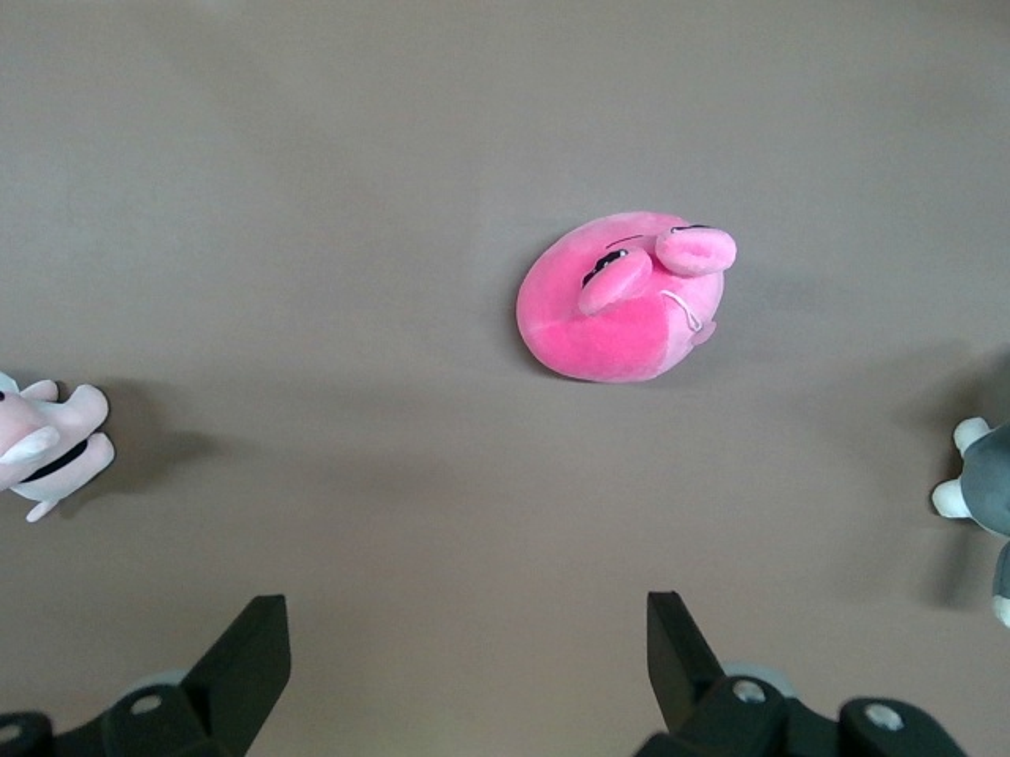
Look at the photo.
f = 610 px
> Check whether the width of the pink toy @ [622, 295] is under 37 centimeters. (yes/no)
yes
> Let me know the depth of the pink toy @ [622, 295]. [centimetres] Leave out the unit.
45.5
